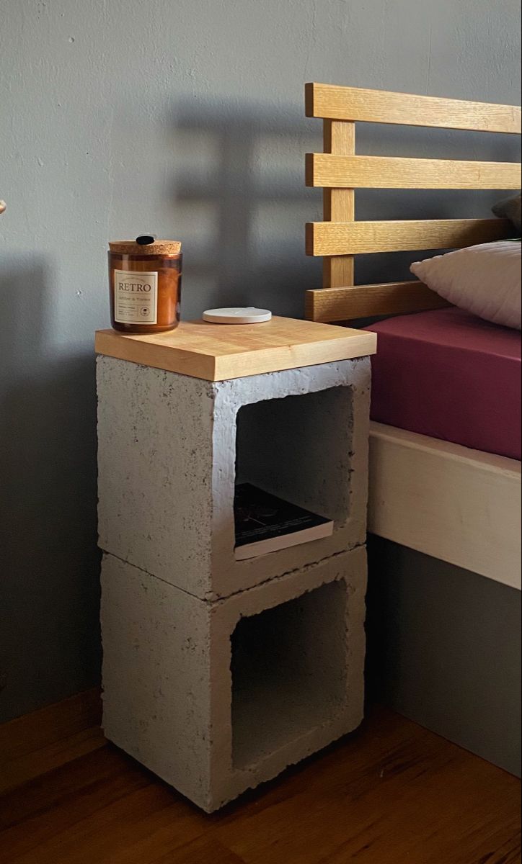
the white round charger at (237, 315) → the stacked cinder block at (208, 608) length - 1 ft
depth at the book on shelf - 5 ft
